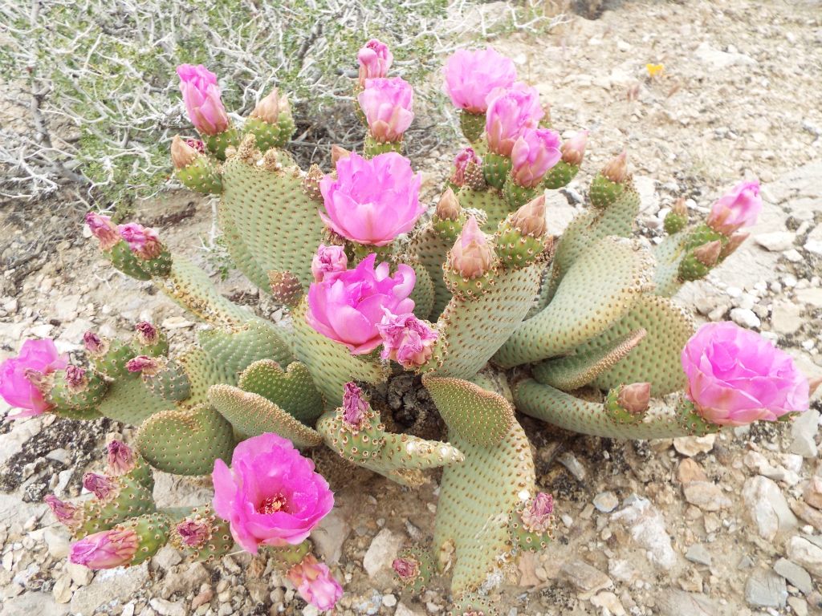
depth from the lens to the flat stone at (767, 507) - 0.56 m.
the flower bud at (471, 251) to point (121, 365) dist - 0.23 m.
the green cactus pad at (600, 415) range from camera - 0.51 m.
